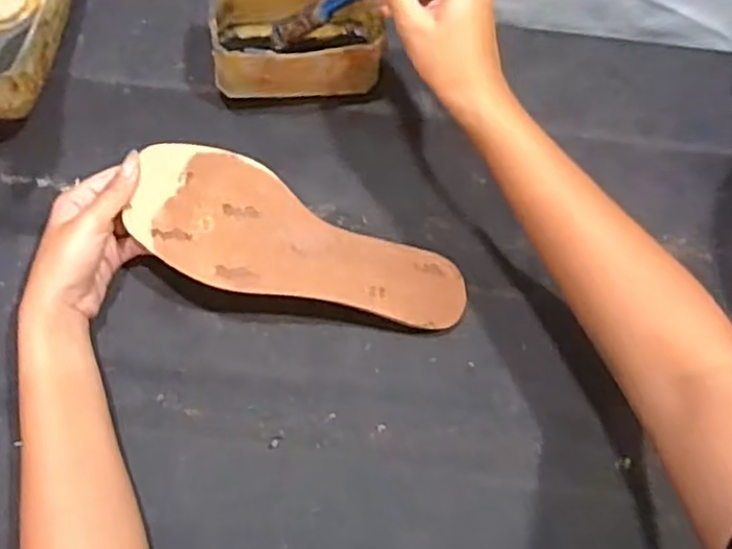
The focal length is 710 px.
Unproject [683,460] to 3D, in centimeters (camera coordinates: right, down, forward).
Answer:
(15.4, 9.1, 37.4)

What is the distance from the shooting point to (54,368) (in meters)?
0.420

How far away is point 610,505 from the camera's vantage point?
48.1 cm

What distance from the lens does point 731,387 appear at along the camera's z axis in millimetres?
372

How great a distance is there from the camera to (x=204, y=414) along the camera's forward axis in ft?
1.543

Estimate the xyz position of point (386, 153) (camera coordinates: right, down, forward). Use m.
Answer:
(0.015, -0.096, 0.571)

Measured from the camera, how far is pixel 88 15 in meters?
0.560

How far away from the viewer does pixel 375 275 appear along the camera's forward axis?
477 mm

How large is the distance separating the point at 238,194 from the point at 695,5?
648mm

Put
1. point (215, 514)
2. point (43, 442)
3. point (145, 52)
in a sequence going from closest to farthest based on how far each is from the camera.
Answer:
point (43, 442), point (215, 514), point (145, 52)

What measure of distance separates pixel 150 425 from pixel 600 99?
0.428 metres

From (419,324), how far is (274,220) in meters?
0.120

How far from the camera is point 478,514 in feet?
1.530

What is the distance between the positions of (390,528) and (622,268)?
20.9 centimetres

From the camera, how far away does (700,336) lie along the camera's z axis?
0.387 meters

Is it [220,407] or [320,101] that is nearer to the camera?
[220,407]

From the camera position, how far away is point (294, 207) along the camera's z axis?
46.7cm

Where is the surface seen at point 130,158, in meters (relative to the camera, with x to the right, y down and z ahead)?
(-0.157, -0.077, 0.458)

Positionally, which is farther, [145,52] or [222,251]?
[145,52]

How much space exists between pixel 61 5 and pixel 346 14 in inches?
8.61

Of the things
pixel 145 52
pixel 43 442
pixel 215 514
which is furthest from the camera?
pixel 145 52

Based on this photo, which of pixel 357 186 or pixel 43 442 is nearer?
pixel 43 442

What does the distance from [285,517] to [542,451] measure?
6.79 inches
